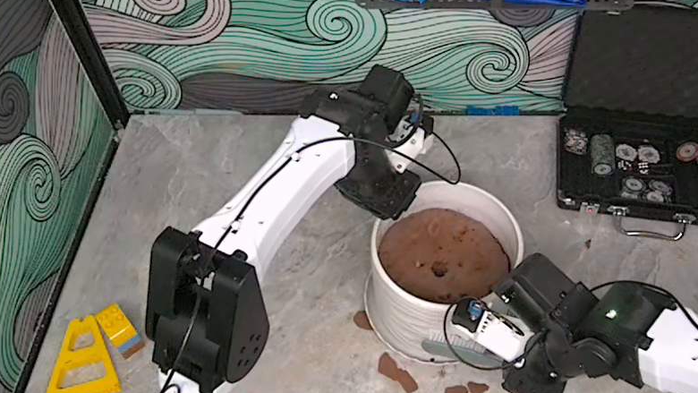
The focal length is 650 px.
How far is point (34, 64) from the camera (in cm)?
100.1
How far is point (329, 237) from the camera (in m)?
1.05
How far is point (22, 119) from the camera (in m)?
0.97
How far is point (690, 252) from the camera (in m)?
1.04
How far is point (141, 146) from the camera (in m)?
1.19
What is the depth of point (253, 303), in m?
0.55
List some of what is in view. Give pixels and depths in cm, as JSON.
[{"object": "black open poker chip case", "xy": [651, 89], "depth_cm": 115.2}]
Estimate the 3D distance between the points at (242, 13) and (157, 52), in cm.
18.2
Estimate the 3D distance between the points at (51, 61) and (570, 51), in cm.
86.3
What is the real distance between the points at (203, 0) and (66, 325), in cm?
55.2
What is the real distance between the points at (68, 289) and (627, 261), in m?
0.87
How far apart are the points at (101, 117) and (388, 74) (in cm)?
72.7
